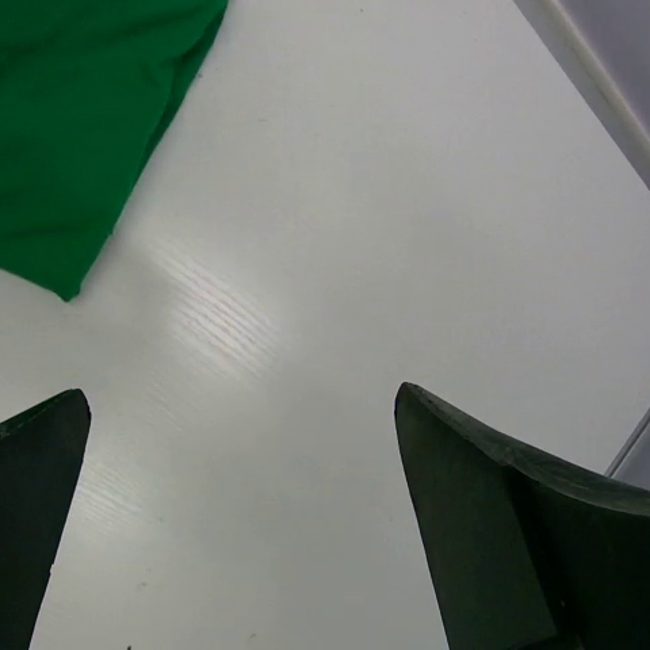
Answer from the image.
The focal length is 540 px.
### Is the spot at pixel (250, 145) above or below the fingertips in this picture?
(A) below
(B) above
B

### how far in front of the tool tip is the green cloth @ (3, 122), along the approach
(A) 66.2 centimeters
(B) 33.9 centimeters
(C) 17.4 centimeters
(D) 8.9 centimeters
C

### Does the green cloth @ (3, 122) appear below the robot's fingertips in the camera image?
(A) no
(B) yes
A

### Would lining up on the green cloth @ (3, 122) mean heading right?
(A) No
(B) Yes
A

